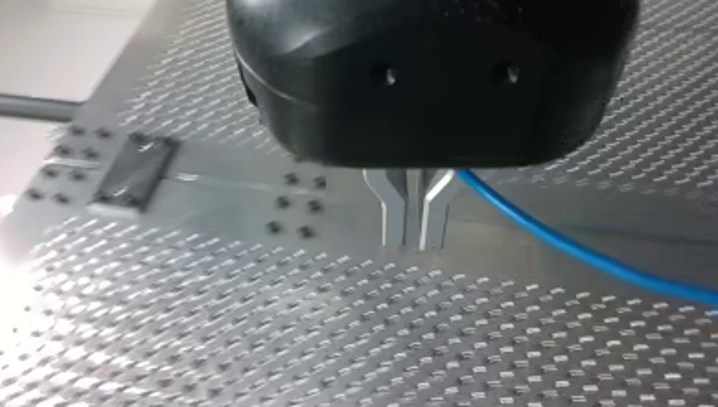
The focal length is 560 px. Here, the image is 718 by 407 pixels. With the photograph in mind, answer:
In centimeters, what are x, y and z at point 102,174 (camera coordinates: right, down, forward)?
(-25.6, -2.9, 56.5)

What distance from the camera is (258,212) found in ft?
1.721

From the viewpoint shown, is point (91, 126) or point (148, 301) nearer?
point (148, 301)

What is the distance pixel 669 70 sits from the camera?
24.65 inches

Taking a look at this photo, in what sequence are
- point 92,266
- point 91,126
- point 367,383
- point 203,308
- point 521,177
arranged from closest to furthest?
point 367,383, point 203,308, point 92,266, point 521,177, point 91,126

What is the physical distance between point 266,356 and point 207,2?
514mm

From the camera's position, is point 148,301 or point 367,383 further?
point 148,301

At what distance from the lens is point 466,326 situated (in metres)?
0.442

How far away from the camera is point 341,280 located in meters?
0.474

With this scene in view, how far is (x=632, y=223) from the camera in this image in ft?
1.634

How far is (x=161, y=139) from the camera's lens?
1.920ft

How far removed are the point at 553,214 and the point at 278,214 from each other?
0.252 metres

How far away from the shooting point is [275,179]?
1.805ft

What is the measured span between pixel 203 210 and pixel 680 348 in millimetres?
420

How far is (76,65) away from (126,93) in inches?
53.42

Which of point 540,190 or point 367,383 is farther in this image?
point 540,190

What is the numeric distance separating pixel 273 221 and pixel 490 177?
0.212 metres

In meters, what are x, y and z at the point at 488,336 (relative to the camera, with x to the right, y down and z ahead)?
(0.103, 0.105, 0.438)

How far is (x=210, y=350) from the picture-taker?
1.446 feet

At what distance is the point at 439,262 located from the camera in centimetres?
48.1

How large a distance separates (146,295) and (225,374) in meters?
0.106

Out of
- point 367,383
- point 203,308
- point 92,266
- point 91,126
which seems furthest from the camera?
point 91,126

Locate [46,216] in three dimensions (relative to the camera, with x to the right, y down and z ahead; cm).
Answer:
(-29.4, 1.2, 53.5)
